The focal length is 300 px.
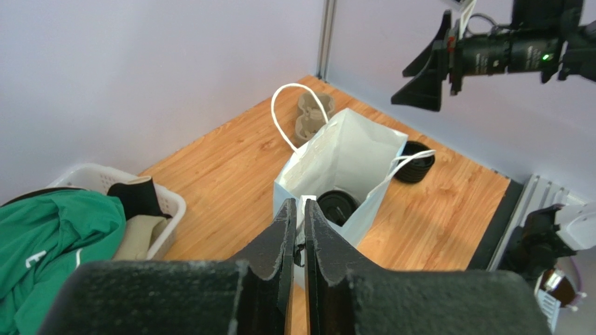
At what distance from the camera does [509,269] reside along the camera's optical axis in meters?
0.62

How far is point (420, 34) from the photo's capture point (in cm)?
82.9

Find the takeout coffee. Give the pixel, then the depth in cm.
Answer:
[336, 206], 56.8 cm

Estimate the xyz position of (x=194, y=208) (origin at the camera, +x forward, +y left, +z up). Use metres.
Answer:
(0.676, 0.242, -0.086)

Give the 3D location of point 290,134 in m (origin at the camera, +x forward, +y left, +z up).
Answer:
(0.859, 0.034, 0.101)

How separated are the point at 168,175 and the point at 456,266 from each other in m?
0.68

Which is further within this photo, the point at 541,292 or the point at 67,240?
the point at 541,292

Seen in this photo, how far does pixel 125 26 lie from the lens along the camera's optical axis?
537 mm

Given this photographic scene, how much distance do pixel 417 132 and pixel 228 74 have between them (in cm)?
57.1

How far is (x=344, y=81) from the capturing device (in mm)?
1078

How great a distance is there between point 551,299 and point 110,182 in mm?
895

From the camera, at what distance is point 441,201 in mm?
737

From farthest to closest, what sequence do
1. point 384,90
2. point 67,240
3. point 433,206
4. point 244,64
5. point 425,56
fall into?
point 384,90 > point 244,64 > point 433,206 > point 425,56 > point 67,240

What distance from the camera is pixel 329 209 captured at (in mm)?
572

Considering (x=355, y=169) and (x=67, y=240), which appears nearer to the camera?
(x=67, y=240)

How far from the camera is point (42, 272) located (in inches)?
16.13

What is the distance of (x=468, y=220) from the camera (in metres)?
0.70

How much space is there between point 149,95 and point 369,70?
671 millimetres
